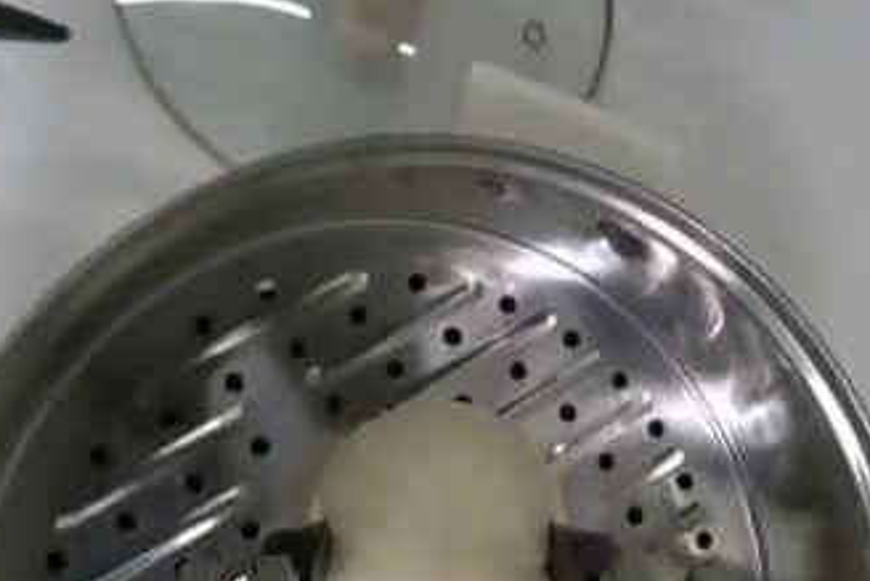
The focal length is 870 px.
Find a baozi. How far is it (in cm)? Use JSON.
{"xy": [441, 500], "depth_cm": 22.9}
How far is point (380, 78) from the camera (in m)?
0.475
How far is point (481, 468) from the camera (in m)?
0.234
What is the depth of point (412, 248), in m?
0.303
